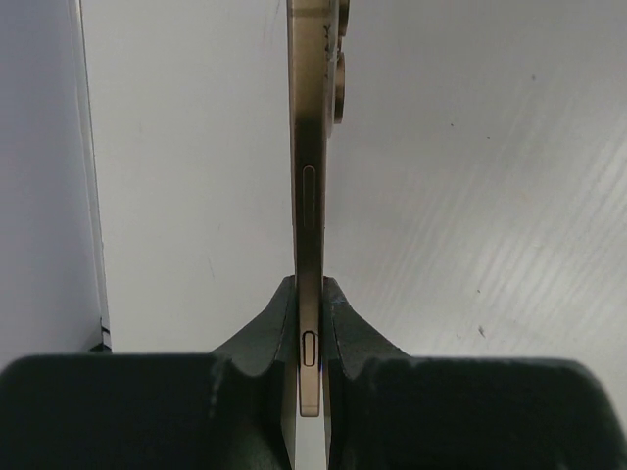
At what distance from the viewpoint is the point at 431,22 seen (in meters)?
0.159

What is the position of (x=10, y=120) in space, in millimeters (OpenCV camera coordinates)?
(-240, -94, 297)

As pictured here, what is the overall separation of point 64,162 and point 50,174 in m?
0.023

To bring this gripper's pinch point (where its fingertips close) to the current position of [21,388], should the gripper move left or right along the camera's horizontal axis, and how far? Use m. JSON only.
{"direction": "left", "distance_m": 0.024}

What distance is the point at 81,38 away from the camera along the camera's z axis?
0.854ft

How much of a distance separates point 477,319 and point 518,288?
28 mm

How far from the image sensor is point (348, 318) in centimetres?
10.1

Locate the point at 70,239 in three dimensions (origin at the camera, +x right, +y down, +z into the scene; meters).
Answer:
(-0.241, -0.002, 0.373)

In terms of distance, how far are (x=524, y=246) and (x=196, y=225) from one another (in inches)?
8.14

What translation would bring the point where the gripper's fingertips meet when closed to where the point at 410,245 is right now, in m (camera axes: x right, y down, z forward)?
(0.052, -0.015, 0.054)

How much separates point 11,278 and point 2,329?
5.8 cm

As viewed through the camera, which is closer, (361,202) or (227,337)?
(361,202)

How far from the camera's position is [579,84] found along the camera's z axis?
14.5 centimetres

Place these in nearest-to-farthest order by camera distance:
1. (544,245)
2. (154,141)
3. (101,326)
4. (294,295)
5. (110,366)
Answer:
1. (110,366)
2. (294,295)
3. (544,245)
4. (154,141)
5. (101,326)

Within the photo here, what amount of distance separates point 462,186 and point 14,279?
1.326 feet

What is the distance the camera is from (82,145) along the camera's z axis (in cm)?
31.1

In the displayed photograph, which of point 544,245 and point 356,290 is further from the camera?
point 356,290

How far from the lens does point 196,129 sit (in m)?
0.239

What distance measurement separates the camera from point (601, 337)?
0.178 meters

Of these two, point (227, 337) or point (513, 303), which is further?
point (227, 337)

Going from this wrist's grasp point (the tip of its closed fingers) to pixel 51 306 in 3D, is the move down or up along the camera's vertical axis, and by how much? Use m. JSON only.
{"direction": "down", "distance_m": 0.054}

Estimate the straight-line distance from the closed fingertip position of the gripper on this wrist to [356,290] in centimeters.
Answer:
8.7

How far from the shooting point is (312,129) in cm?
8.3

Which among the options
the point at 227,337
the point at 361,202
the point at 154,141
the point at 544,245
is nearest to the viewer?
the point at 544,245

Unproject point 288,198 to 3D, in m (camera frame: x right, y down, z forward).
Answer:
(-0.017, -0.025, 0.227)

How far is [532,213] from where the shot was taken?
17.0 centimetres

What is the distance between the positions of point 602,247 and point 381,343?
0.135m
